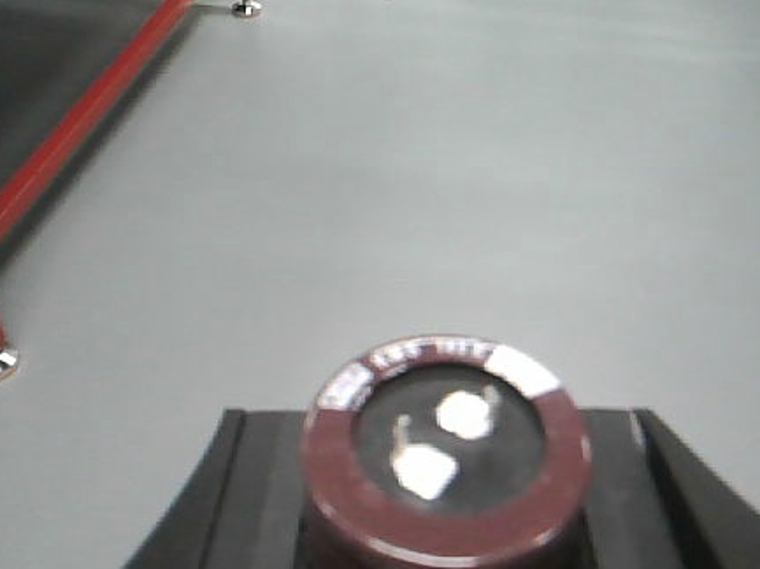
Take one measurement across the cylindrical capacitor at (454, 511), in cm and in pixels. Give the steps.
True size ≈ 3.1 cm
Opposite edges: (306, 511), (578, 511)
Size in the image = 578 − 306 = 272 px
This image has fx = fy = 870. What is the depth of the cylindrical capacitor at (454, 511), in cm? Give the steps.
Depth = focal length × true size ÷ size in the image = 870 × 3.1 ÷ 272 = 9.9 cm
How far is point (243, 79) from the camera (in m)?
2.149
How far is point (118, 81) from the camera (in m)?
1.918
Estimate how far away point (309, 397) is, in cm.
143.1
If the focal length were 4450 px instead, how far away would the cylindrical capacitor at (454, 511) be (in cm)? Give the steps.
Depth = focal length × true size ÷ size in the image = 4450 × 3.1 ÷ 272 = 50.7 cm
